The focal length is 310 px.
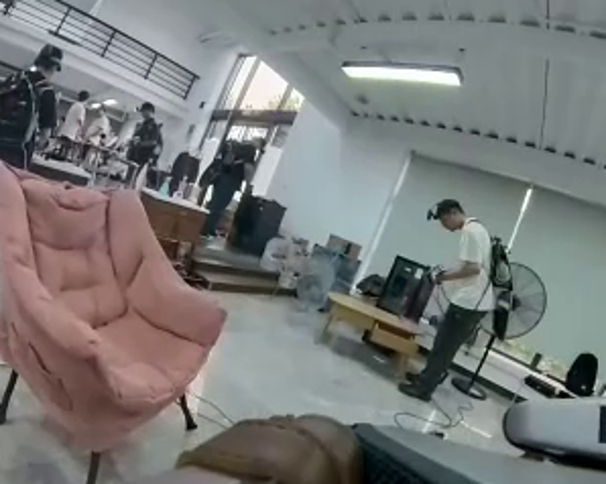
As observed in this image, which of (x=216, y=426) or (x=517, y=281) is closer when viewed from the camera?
(x=216, y=426)

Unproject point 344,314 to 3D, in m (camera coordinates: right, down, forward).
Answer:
(0.371, 0.652, 2.694)

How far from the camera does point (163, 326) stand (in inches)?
40.88

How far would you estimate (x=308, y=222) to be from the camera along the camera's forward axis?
4801 mm

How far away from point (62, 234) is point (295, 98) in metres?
4.925

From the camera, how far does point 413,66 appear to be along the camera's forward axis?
2.288 metres

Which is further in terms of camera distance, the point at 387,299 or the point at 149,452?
the point at 387,299

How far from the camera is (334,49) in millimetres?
2771

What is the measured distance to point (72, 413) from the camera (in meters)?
0.632

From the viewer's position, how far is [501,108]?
2.688 m

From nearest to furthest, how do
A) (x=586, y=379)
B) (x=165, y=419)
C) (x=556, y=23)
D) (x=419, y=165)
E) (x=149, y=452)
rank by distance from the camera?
1. (x=149, y=452)
2. (x=165, y=419)
3. (x=556, y=23)
4. (x=586, y=379)
5. (x=419, y=165)

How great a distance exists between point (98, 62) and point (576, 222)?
26.161 feet

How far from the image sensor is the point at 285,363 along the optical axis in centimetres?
208.0

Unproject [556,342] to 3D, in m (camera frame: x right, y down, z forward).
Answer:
(2.842, 1.086, 2.640)

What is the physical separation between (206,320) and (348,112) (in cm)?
436.5

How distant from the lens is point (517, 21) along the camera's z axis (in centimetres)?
160.6

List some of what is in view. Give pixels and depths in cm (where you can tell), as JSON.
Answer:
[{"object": "person", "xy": [468, 285], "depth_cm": 196.9}, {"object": "pink chair", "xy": [96, 324]}]

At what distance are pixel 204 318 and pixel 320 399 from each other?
3.504 feet
